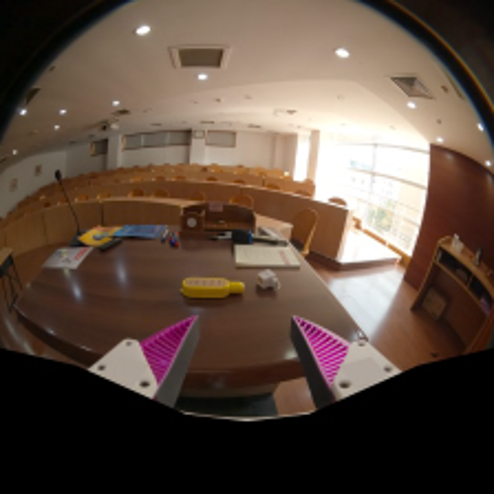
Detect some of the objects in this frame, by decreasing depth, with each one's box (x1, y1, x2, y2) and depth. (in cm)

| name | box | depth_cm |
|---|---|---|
| wooden chair | [229, 192, 254, 210] | 304.0 |
| wooden chair | [291, 210, 318, 256] | 237.2 |
| wooden desk organizer | [181, 203, 256, 234] | 98.2 |
| blue book | [112, 225, 165, 238] | 94.8 |
| yellow book | [77, 227, 121, 247] | 81.6 |
| open notebook | [234, 245, 300, 267] | 79.5 |
| yellow bottle | [181, 278, 245, 298] | 52.4 |

